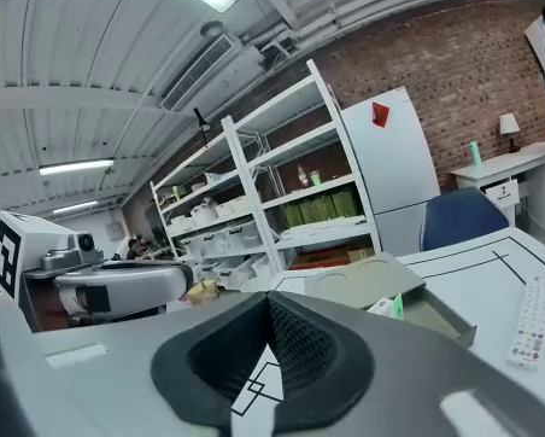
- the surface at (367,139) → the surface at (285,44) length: 1.57 meters.
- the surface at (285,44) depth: 1.56 meters.
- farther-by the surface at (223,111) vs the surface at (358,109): 1.26 meters.
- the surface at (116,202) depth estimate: 5.00 meters.
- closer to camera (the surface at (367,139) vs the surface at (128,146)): The surface at (367,139).
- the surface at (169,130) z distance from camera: 2.94 meters.
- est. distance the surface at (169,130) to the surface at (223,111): 1.34 meters.
